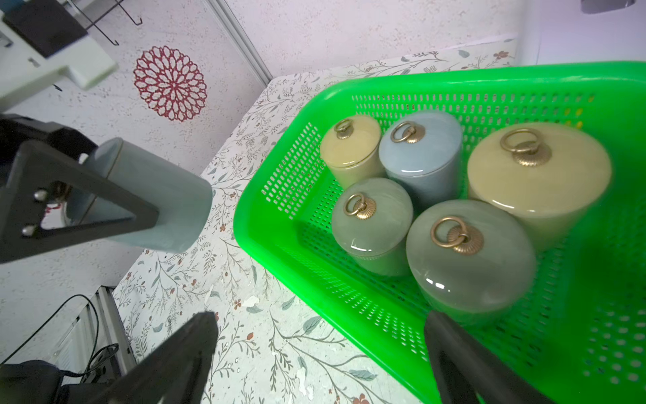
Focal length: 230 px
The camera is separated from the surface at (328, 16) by 0.52 m.
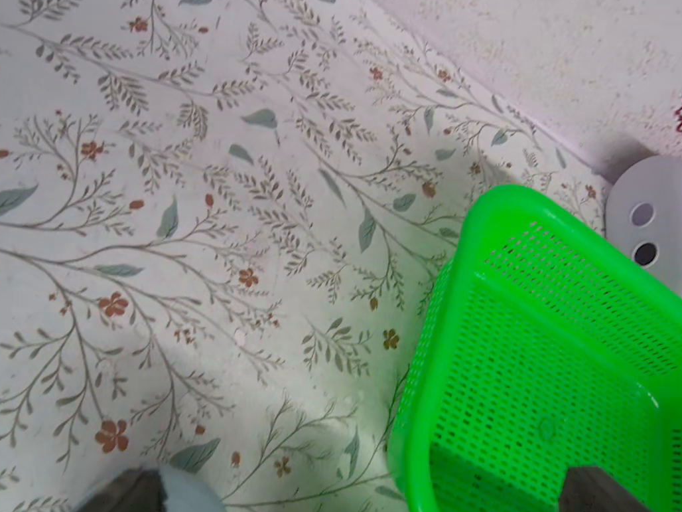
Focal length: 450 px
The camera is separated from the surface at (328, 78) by 0.42 m.
